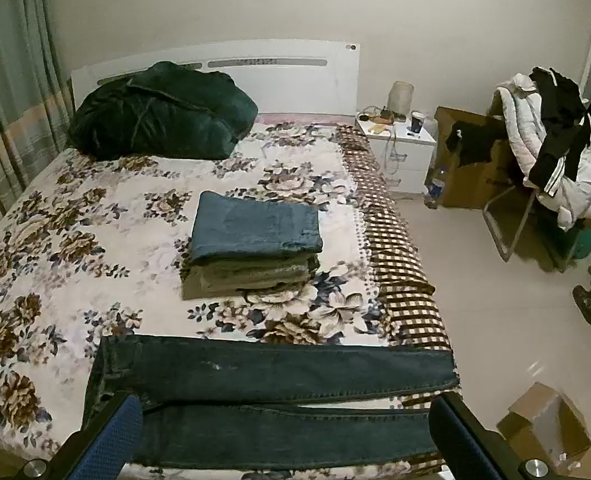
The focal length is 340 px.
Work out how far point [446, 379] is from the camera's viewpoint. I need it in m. 0.739 meters.
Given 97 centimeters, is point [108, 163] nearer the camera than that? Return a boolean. False
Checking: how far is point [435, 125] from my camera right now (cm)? 214.0 centimeters.
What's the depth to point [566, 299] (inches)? 65.7 inches.
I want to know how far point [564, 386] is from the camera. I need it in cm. 120.8 centimeters.
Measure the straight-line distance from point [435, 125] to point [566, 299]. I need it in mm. 1438 millimeters.
